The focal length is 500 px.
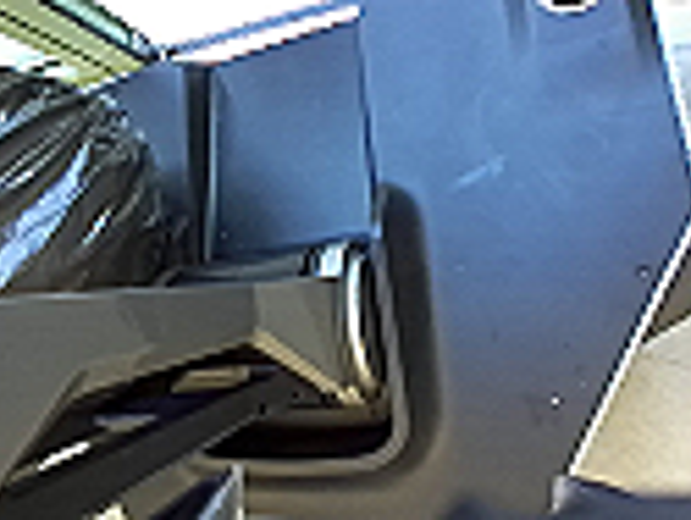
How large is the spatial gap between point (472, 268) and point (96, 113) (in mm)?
303

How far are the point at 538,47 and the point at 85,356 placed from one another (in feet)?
1.283

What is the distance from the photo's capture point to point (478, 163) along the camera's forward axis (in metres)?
0.404

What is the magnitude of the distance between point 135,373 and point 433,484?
27.7cm

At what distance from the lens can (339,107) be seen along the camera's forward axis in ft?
1.600

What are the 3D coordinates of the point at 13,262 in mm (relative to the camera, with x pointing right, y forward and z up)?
(-205, 304, -2)

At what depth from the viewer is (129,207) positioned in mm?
359

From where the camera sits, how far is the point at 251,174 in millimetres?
520

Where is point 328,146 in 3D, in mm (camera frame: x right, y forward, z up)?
(-16, 488, 111)

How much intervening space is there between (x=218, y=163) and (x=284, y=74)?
0.383ft

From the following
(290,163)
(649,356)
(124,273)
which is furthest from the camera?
(649,356)

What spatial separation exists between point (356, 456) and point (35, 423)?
0.281m

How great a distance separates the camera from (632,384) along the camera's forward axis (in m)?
0.633

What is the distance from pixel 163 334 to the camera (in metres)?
0.194

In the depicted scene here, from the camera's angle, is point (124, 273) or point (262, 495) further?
point (262, 495)

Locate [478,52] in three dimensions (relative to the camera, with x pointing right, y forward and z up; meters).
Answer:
(0.108, 0.413, 0.170)

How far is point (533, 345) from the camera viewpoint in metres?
0.373

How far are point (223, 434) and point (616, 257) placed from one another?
0.295 meters

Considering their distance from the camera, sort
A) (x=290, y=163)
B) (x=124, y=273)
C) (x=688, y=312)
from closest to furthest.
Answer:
(x=124, y=273) < (x=688, y=312) < (x=290, y=163)

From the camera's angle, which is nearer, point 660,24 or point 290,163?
point 660,24

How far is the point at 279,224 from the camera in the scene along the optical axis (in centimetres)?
50.1

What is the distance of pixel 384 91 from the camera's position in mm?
433

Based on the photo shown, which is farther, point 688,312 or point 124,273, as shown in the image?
point 688,312
